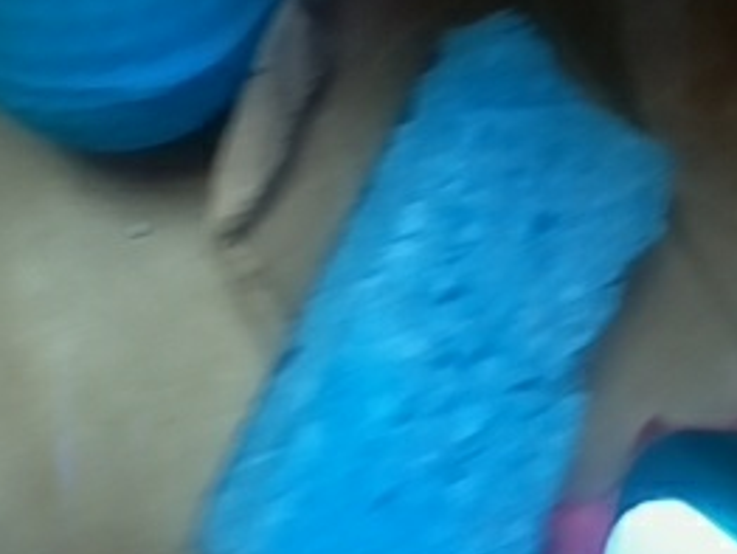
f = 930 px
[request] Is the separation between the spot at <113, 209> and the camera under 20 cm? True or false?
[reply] true
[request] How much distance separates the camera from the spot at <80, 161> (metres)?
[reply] Estimated at 0.122 m.
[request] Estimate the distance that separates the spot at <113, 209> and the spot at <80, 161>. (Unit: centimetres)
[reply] The distance is about 0.8 cm.
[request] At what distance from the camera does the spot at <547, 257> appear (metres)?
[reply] Looks like 0.101 m.
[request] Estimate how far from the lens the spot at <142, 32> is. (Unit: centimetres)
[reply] I'd say 9.2 cm.
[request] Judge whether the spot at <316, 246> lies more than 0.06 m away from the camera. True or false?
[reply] true
